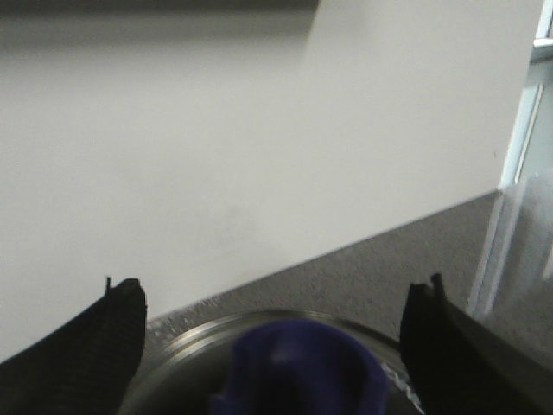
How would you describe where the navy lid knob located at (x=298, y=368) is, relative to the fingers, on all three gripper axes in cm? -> 0.9 cm right, 4.7 cm down and 3.0 cm forward
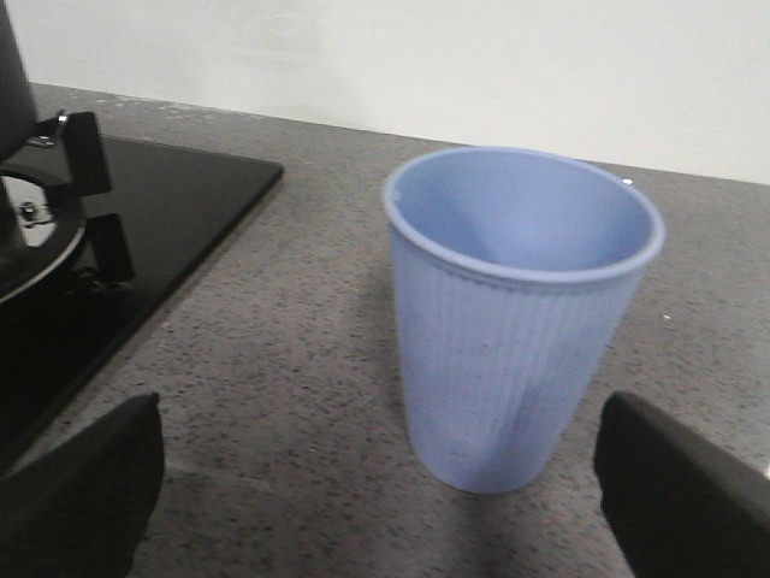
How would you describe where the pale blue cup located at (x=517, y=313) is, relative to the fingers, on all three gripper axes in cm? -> 3.3 cm right, 0.8 cm up and 4.0 cm forward
